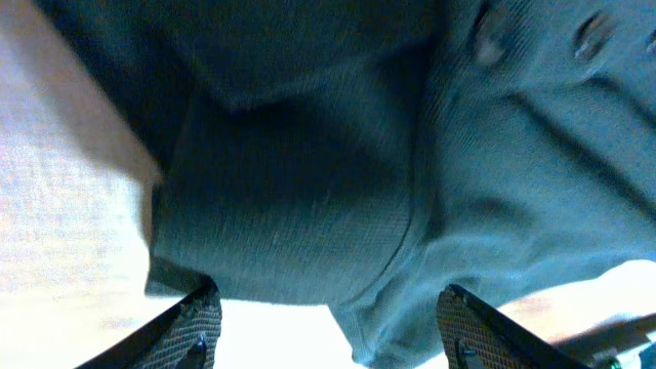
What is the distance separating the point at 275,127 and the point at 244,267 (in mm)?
44

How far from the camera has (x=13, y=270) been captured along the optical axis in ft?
0.32

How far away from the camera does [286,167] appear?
9.4 centimetres

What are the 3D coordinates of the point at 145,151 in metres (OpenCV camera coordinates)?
(-0.050, -0.009, 0.090)

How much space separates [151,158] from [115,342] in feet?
0.30

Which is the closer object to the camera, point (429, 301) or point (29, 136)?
point (29, 136)

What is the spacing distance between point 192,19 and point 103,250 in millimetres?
77

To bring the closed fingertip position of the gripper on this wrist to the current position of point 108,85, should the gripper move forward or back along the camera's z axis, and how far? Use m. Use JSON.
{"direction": "back", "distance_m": 0.018}

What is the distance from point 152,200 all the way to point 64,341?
0.247 feet

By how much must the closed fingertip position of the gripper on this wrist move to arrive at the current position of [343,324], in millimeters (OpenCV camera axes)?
(8, 41, 82)

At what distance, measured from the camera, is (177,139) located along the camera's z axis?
3.53 inches

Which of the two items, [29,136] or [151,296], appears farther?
[151,296]

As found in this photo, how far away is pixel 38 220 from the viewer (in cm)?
9.2

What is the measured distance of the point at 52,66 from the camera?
71mm

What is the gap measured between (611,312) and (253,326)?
1.436ft

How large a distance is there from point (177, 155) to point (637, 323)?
0.63 meters

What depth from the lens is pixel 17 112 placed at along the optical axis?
2.93 inches

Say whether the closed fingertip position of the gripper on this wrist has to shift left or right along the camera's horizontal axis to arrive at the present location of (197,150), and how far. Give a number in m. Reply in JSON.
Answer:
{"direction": "left", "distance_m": 0.035}

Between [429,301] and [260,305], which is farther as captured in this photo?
[429,301]

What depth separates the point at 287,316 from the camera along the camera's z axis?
0.536 feet

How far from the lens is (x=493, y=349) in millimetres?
66

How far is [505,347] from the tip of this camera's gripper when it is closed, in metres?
0.05

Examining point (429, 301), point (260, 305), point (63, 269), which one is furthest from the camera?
point (429, 301)

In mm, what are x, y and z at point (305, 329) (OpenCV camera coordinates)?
(-13, 77, 177)

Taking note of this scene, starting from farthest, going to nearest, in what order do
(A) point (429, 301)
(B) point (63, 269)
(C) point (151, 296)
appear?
(A) point (429, 301)
(C) point (151, 296)
(B) point (63, 269)

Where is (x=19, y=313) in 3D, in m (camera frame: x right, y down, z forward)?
(-0.102, 0.042, 0.109)

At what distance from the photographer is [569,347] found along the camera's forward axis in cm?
40.9
